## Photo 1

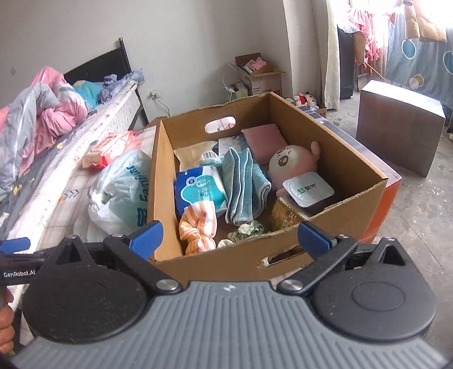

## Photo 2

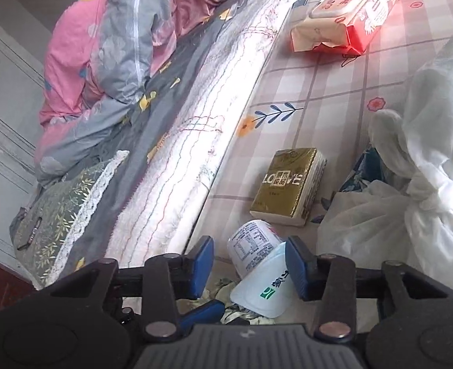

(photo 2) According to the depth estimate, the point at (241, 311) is 23 cm from the camera.
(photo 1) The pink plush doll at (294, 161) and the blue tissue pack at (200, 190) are 17 cm apart.
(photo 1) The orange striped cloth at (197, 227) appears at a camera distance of 30 cm.
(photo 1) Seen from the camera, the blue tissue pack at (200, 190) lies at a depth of 36 cm.
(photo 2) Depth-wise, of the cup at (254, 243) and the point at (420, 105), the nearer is the point at (420, 105).
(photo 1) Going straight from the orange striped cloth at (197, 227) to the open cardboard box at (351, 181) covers 24 cm.
